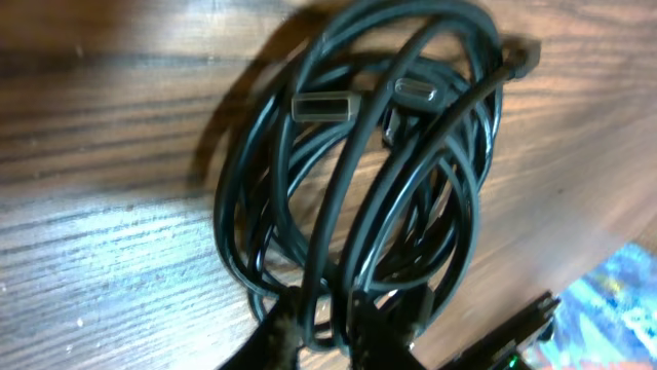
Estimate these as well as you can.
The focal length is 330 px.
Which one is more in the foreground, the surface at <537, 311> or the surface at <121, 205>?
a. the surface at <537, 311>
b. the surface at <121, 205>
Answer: b
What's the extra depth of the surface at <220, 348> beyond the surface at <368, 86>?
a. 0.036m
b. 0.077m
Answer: a
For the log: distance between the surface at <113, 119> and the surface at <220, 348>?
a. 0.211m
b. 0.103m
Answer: b
